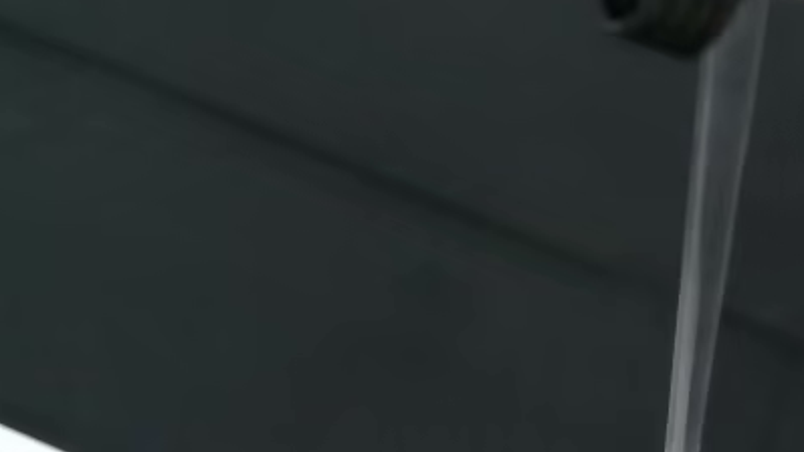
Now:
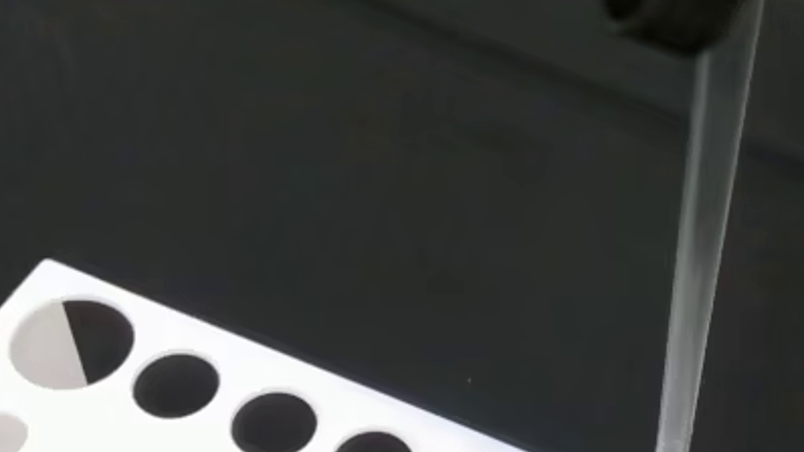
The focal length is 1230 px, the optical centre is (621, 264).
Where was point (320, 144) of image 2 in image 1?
[255, 289]
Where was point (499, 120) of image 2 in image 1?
[426, 264]
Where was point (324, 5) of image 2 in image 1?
[266, 154]
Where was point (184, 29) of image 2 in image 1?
[133, 178]
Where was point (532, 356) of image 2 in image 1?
out of view
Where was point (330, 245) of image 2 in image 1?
[260, 387]
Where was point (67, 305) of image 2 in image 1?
out of view
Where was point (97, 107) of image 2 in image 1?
[47, 255]
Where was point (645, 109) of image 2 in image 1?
[564, 254]
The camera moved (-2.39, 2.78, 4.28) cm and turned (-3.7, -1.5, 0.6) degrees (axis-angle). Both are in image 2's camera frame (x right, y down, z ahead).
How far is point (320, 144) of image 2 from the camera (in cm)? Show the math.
Same point in image 1: (255, 289)
Lens distortion: small
Without the rotation = (255, 289) rotated by (3.7, 1.5, -0.6) degrees = (289, 213)
Shift in y = 213 − 144 = 69 px
Pixels from centre = 213 − 264 = -51 px
Depth = (focal length × move down − pixels from centre × move ahead) / shift = (1230 × 2.78 − (-51) × 4.28) / 69 = (3419.4 − (-218.28)) / 69 = 3637.68 / 69 = 52.7 cm
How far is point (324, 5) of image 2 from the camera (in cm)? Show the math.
Same point in image 1: (266, 154)
Lens distortion: small
Without the rotation = (266, 154) rotated by (3.7, 1.5, -0.6) degrees = (296, 78)
Shift in y = 78 − 5 = 73 px
Pixels from centre = 78 − 264 = -186 px
Depth = (focal length × move down − pixels from centre × move ahead) / shift = (1230 × 2.78 − (-186) × 4.28) / 73 = (3419.4 − (-796.08)) / 73 = 4215.48 / 73 = 57.7 cm
